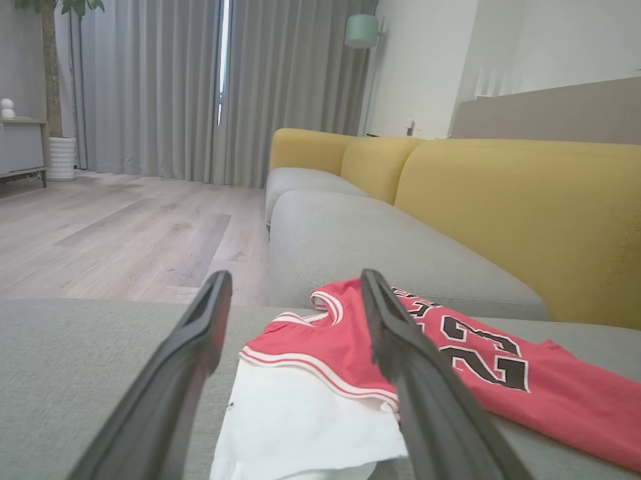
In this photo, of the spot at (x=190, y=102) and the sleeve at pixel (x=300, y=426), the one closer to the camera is the sleeve at pixel (x=300, y=426).
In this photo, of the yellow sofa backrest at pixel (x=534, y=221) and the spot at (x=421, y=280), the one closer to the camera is the spot at (x=421, y=280).
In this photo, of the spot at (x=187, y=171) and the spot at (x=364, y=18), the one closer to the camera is the spot at (x=364, y=18).
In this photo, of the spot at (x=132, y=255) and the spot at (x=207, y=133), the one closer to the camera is the spot at (x=132, y=255).
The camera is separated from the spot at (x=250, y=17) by 3.2 meters.
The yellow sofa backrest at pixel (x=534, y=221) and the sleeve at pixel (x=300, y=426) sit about 0.8 meters from each other.
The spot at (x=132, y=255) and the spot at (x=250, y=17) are 2.8 meters apart.
